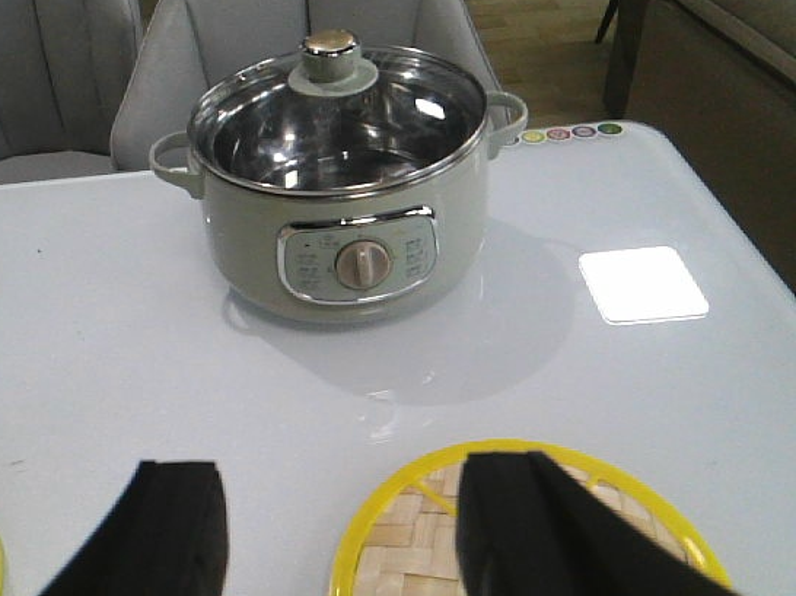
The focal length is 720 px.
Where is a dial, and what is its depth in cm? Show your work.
Position in the image: (363, 261)
Opposite edges: (336, 264), (391, 264)
Size in pixels = 391 − 336 = 55 px
Real size ≈ 4.1 cm
Depth = focal length × real size ÷ size in pixels = 720 × 4.1 ÷ 55 = 53.7 cm
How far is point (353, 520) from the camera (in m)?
0.444
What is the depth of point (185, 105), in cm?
88.1
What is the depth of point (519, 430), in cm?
50.9
